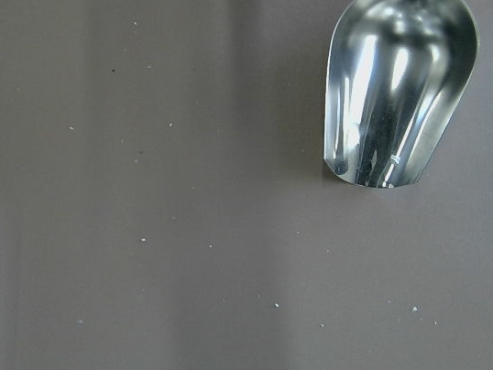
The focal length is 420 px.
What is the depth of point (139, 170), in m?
0.346
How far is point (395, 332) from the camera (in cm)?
31.5
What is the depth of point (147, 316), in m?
0.338
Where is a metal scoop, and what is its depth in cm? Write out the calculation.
Position in the image: (403, 51)
Edges: (336, 26), (463, 90)
Size in the image = sqrt((463 - 336)^2 + (90 - 26)^2) = 142 px
Actual size ≈ 9.6 cm
Depth = focal length * actual size / size in the image = 420 * 9.6 / 142 = 28.4 cm
